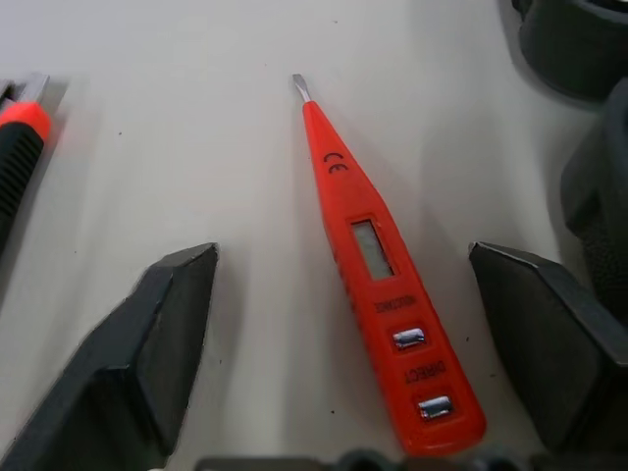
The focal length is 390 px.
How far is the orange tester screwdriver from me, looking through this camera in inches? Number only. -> 3.4
